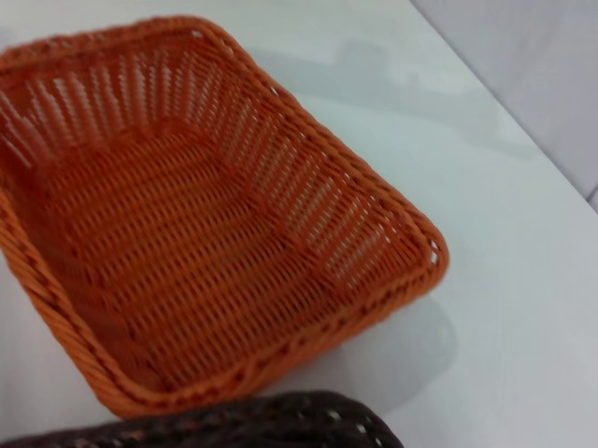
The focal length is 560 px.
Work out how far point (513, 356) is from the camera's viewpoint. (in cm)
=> Around 38.7 cm.
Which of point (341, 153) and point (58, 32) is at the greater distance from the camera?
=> Point (58, 32).
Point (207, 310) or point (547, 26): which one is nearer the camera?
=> Point (207, 310).
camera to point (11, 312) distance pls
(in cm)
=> Around 35.5 cm.
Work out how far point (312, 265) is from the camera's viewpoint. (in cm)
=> Around 39.3 cm.
